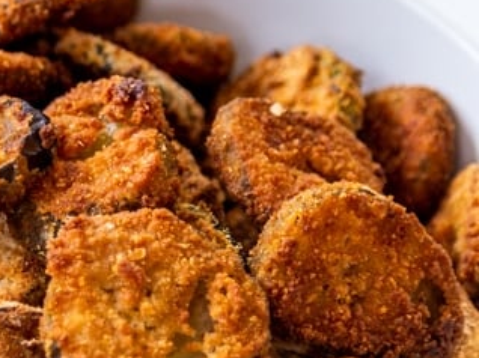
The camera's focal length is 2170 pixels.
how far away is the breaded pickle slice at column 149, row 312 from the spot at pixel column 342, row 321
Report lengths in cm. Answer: 3.8
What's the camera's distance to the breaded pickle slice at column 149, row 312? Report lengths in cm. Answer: 39.8
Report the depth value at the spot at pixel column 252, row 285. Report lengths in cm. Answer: 40.5
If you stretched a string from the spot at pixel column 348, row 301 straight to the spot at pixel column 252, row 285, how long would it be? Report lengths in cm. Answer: 1.9
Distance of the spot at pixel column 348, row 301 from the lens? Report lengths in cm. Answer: 40.9
